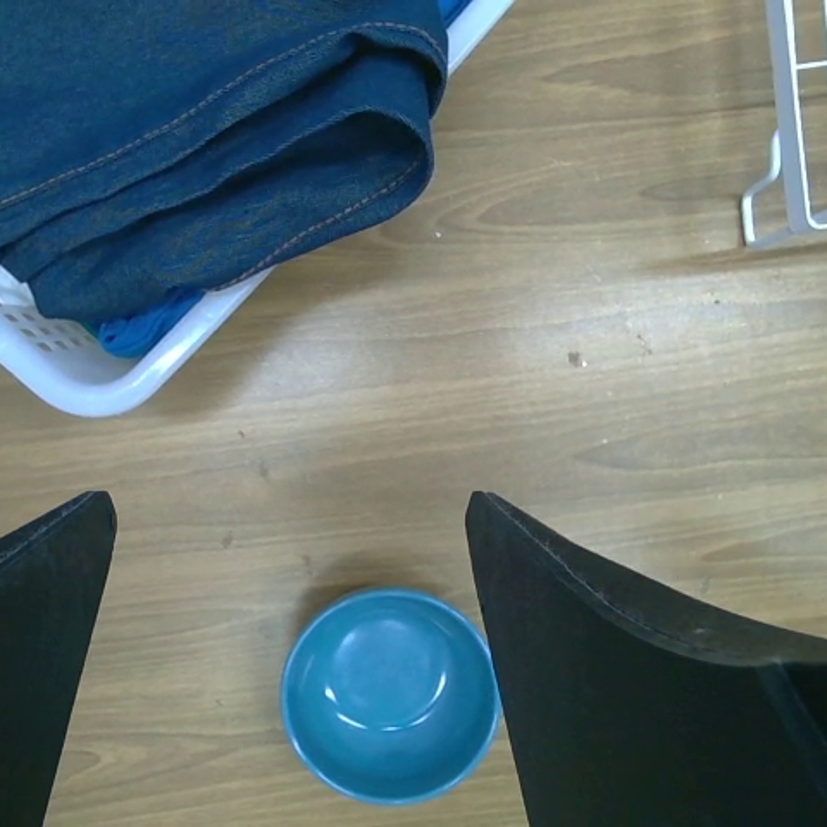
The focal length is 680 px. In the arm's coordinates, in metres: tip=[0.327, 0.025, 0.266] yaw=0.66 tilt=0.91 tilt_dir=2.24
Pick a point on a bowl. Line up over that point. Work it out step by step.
Bowl: pixel (390, 696)
Where the gripper would land: (316, 467)
Offset right in the image: about 0.043 m
Offset up in the image: about -0.134 m
Image right, in the arm's axes = (cos(yaw), sin(yaw)) = (cos(0.66), sin(0.66)) = (0.790, 0.613)
Image up, in the arm's axes = (-sin(yaw), cos(yaw)) = (-0.613, 0.790)
Move = offset right * image right + offset up * image up = 0.043 * (0.790, 0.613) + (-0.134) * (-0.613, 0.790) = (0.116, -0.080) m
Goal = tip + move = (0.327, 0.025) + (0.116, -0.080) = (0.443, -0.055) m
Distance to move = sqrt(0.116^2 + (-0.080)^2) = 0.141 m
Lined up already (within 0.02 m)? 0.141 >= 0.02, so no
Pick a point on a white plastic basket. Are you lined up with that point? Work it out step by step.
White plastic basket: pixel (57, 360)
Where the gripper would land: (316, 467)
Offset right in the image: about -0.114 m
Offset up in the image: about 0.052 m
Image right, in the arm's axes = (cos(yaw), sin(yaw)) = (cos(0.66), sin(0.66)) = (0.790, 0.613)
Image up, in the arm's axes = (-sin(yaw), cos(yaw)) = (-0.613, 0.790)
Move = offset right * image right + offset up * image up = -0.114 * (0.790, 0.613) + 0.052 * (-0.613, 0.790) = (-0.122, -0.029) m
Goal = tip + move = (0.327, 0.025) + (-0.122, -0.029) = (0.205, -0.004) m
Distance to move = sqrt((-0.122)^2 + (-0.029)^2) = 0.125 m
Lined up (within 0.02 m)? 0.125 >= 0.02, so no
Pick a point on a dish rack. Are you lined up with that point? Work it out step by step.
Dish rack: pixel (815, 73)
Where the gripper would land: (316, 467)
Offset right in the image: about 0.291 m
Offset up in the image: about 0.225 m
Image right, in the arm's axes = (cos(yaw), sin(yaw)) = (cos(0.66), sin(0.66)) = (0.790, 0.613)
Image up, in the arm's axes = (-sin(yaw), cos(yaw)) = (-0.613, 0.790)
Move = offset right * image right + offset up * image up = 0.291 * (0.790, 0.613) + 0.225 * (-0.613, 0.790) = (0.092, 0.356) m
Goal = tip + move = (0.327, 0.025) + (0.092, 0.356) = (0.419, 0.381) m
Distance to move = sqrt(0.092^2 + 0.356^2) = 0.368 m
Lined up (within 0.02 m)? 0.368 >= 0.02, so no
